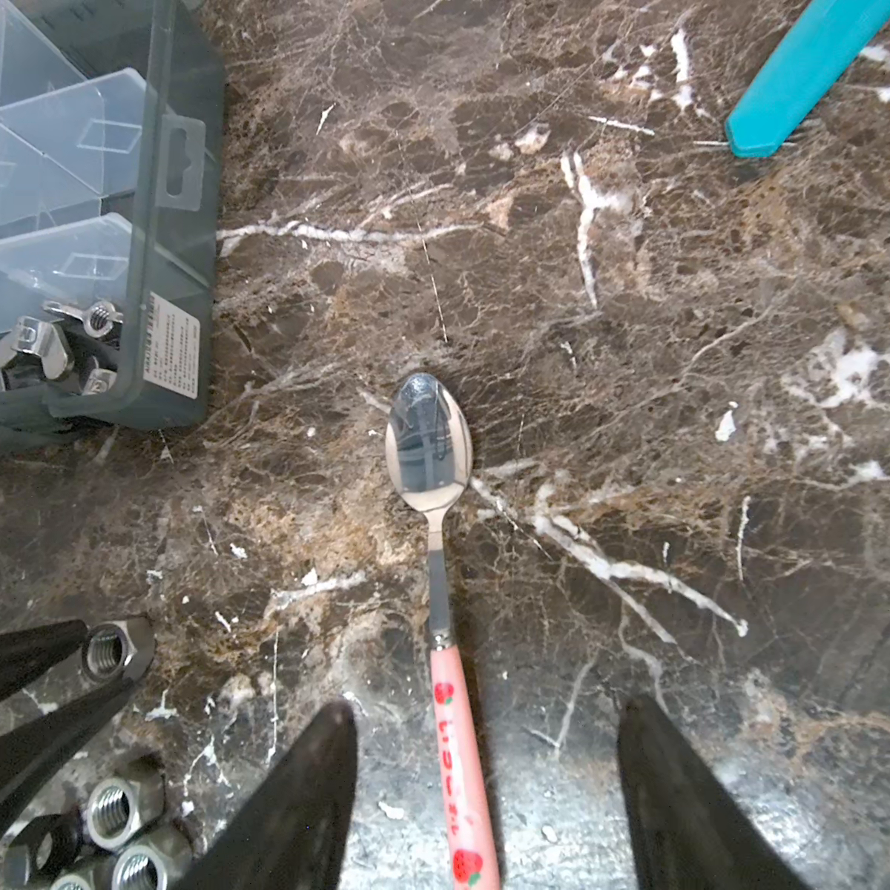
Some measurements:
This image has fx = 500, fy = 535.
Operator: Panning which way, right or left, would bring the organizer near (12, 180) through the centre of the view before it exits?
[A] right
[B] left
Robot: B
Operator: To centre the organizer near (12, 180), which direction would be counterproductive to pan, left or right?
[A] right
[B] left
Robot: A
